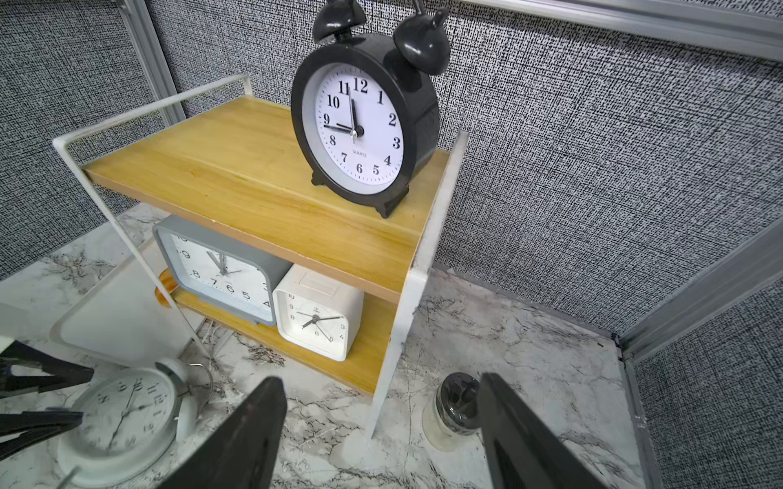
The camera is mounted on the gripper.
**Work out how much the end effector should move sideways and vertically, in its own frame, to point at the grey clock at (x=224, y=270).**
0.178 m to the left, then 0.081 m down.

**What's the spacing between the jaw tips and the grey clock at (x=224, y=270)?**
0.276 m.

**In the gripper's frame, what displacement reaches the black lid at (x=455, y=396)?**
0.091 m to the right, then 0.235 m down, then 0.164 m forward.

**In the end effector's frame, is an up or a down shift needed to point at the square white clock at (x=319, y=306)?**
Down.

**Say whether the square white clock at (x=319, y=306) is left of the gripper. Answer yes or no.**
Yes.

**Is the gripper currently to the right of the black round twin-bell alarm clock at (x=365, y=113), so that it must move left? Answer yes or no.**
Yes.

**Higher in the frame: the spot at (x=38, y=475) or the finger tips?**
The finger tips.

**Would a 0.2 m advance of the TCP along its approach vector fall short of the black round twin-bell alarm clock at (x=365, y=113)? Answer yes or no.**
No.

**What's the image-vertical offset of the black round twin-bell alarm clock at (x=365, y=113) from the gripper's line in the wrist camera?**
0.076 m up.

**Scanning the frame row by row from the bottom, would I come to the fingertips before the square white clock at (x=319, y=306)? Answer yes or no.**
Yes.

